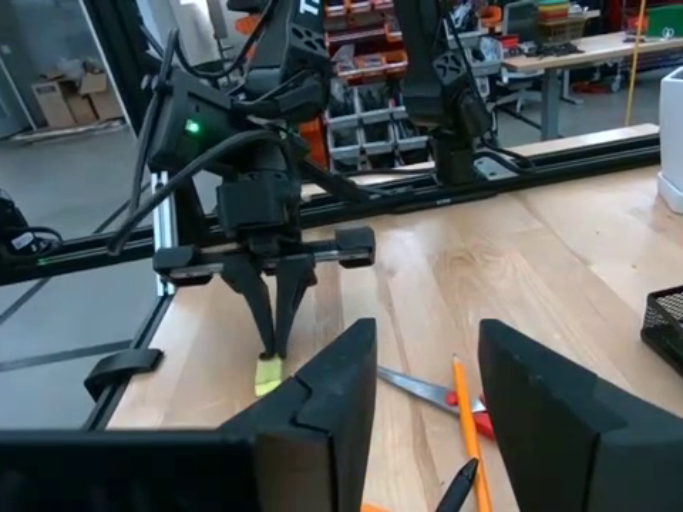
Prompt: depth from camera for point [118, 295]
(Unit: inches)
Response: It's about 95.5 inches away.

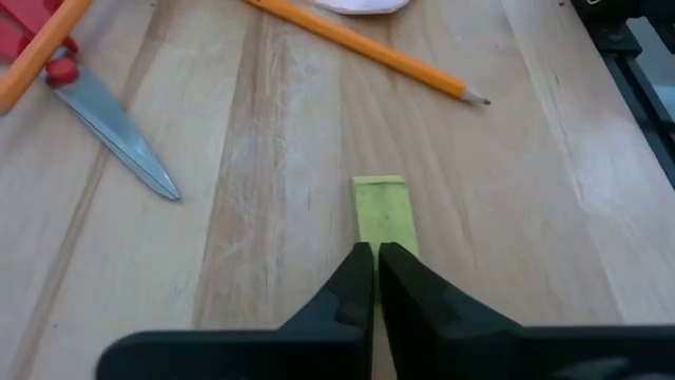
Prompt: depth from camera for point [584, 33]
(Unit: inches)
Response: It's about 6.8 inches away.

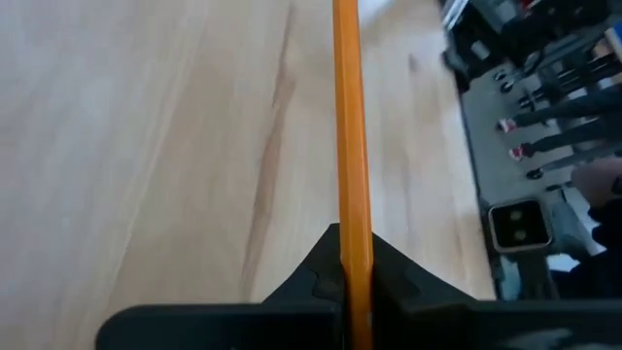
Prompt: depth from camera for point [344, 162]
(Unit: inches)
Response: It's about 2.9 inches away.

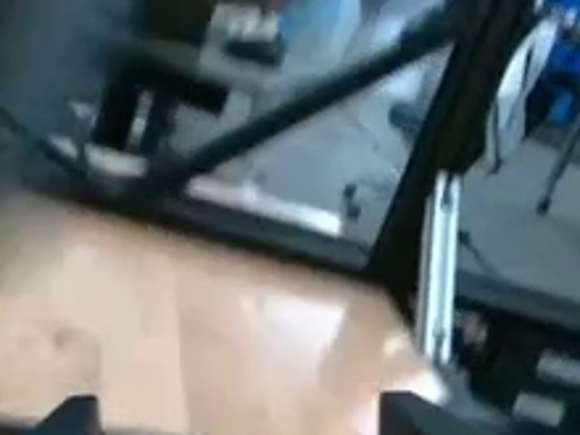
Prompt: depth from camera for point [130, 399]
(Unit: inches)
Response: It's about 16.5 inches away.

